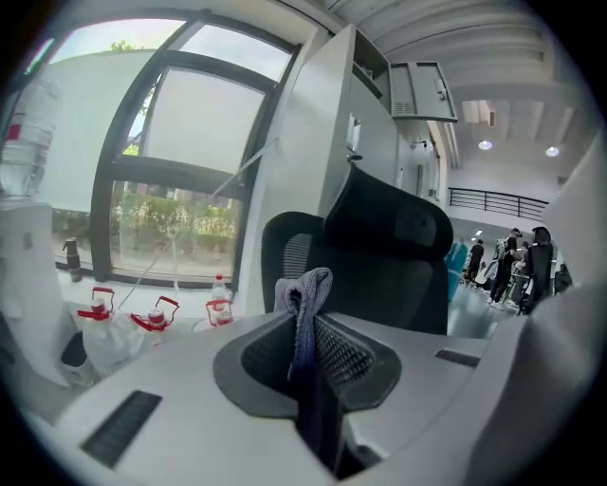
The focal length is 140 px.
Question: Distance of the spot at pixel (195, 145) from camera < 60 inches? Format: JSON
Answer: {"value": true}

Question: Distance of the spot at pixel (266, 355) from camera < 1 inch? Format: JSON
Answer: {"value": false}

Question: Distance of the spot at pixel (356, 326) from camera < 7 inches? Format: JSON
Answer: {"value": true}

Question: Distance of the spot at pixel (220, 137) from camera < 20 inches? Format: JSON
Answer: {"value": false}

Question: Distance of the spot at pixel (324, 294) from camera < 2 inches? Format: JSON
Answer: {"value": false}

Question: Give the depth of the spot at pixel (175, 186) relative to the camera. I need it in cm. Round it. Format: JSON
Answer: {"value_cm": 63}

